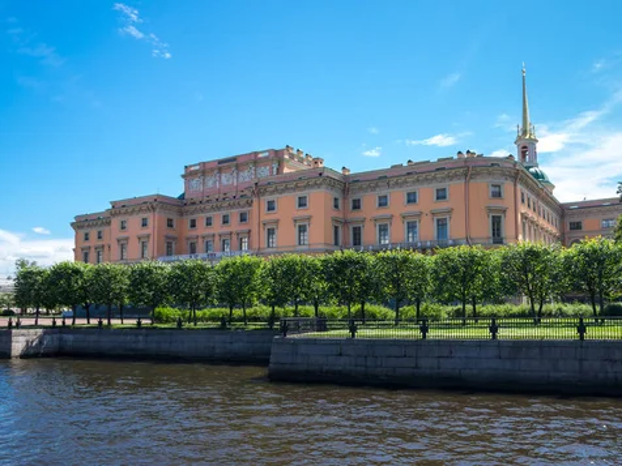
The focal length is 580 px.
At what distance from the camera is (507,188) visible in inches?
2075

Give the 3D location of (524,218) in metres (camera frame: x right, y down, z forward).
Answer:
(20.59, -1.38, 55.60)

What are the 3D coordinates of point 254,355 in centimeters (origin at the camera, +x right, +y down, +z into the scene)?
(-310, 672, 3204)

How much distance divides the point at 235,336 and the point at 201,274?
1019 centimetres

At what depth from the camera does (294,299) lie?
1572 inches

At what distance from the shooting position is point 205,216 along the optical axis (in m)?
72.0

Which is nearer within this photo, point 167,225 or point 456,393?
point 456,393

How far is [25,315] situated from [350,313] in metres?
40.0

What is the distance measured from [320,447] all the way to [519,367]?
9802 mm

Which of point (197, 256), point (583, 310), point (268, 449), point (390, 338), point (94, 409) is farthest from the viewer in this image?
point (197, 256)

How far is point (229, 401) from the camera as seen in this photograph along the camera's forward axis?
2104 cm

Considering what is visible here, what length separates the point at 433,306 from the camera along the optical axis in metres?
40.1

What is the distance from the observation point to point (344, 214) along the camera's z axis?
60.7 meters

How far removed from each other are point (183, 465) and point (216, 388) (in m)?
10.4

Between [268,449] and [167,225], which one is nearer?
[268,449]

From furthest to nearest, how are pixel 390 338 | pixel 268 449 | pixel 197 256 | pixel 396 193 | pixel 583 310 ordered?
pixel 197 256 → pixel 396 193 → pixel 583 310 → pixel 390 338 → pixel 268 449

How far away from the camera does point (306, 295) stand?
38.9 meters

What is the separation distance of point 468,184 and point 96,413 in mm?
40943

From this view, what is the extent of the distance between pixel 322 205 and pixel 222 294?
20177mm

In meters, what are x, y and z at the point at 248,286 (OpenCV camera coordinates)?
(-4.25, 3.67, 40.15)

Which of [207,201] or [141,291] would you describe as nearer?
[141,291]

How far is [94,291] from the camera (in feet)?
145

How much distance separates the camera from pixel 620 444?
1430cm
